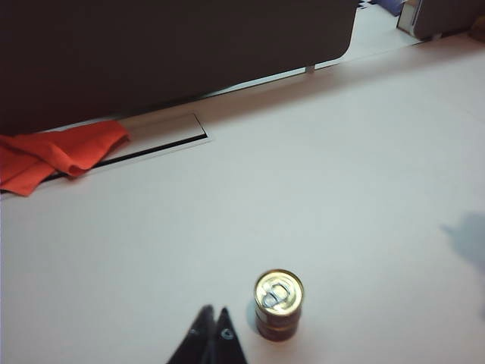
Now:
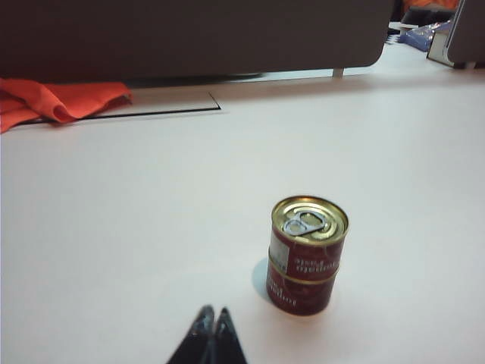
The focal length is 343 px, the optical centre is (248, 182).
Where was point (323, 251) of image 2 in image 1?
[288, 317]
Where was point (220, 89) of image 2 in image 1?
[205, 108]
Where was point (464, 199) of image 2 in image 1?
[403, 219]
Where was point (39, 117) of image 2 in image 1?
[55, 171]
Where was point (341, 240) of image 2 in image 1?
[299, 305]
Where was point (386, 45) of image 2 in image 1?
[358, 11]
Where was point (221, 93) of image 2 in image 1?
[206, 114]
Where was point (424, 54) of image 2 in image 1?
[395, 21]
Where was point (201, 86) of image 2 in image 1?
[186, 104]
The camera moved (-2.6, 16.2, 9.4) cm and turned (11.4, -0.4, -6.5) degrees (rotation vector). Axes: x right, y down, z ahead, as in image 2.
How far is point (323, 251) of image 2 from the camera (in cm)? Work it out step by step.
In image 1: (288, 317)
Lens distortion: small
With the camera's turn undone = (288, 317) rotated by (-11.4, 0.4, 6.5) degrees = (274, 408)
Disparity in y = 408 − 251 = 157 px
Pixels from centre = 408 − 182 = 226 px
Depth = (focal length × move down − pixels from centre × move ahead) / disparity = (343 × 16.2 − 226 × 9.4) / 157 = (5556.6 − 2124.4) / 157 = 3432.2 / 157 = 21.9 cm
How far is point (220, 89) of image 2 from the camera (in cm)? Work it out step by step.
In image 1: (205, 108)
Lens distortion: small
With the camera's turn undone = (205, 108) rotated by (-11.4, 0.4, 6.5) degrees = (213, 173)
Disparity in y = 173 − 89 = 84 px
Pixels from centre = 173 − 182 = -9 px
Depth = (focal length × move down − pixels from centre × move ahead) / disparity = (343 × 16.2 − (-9) × 9.4) / 84 = (5556.6 − (-84.6)) / 84 = 5641.2 / 84 = 67.2 cm
